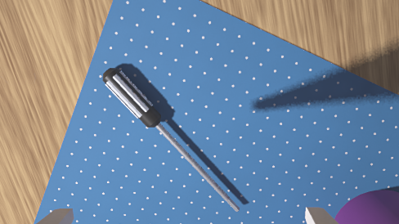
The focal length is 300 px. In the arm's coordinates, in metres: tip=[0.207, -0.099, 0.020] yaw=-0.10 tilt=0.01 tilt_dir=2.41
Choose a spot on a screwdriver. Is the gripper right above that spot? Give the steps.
Screwdriver: pixel (152, 119)
Going straight down, the gripper lands at: (201, 131)
Error right in the picture ≈ -0.026 m
Error up in the picture ≈ 0.011 m
Picture right, in the arm's axes = (cos(yaw), sin(yaw)) = (cos(-0.10), sin(-0.10)) = (0.995, -0.100)
Picture up, in the arm's axes = (-sin(yaw), cos(yaw)) = (0.100, 0.995)
Move = error right × picture right + error up × picture up = -0.026 × (0.995, -0.100) + 0.011 × (0.100, 0.995) = (-0.025, 0.014) m
New position = tip + move = (0.207, -0.099) + (-0.025, 0.014) = (0.182, -0.085) m
Distance to move = √((-0.025)² + 0.014²) = 0.029 m
Lined up (within 0.02 m)? 0.029 ≥ 0.02, so no
